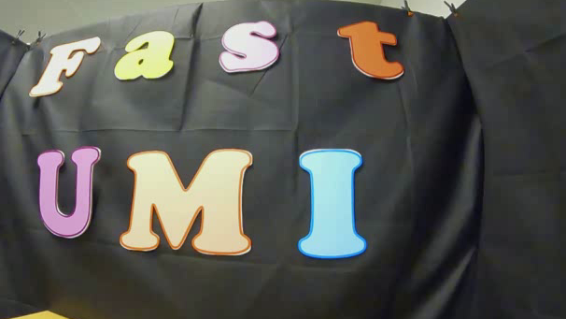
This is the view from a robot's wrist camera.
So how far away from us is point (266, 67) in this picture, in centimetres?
84.4 cm
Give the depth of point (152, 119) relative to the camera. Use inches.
31.2 in
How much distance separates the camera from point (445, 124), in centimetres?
75.8 cm
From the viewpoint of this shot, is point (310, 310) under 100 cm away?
Yes
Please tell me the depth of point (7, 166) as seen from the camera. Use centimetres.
72.9 cm
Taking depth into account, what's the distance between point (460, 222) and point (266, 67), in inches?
28.4 in
